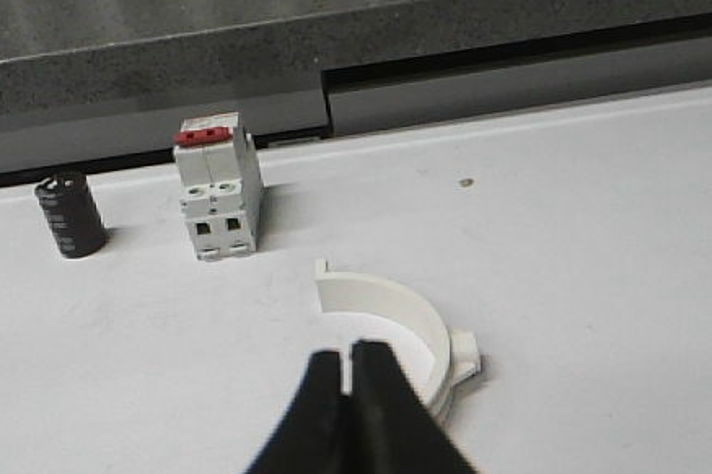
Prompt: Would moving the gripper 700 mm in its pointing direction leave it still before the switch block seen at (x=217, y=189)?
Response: Nope

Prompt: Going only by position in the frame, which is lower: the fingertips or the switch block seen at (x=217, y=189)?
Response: The fingertips

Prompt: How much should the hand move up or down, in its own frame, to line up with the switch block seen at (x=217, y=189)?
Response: Down by 88 mm

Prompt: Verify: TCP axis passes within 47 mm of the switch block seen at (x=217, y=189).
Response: Nope

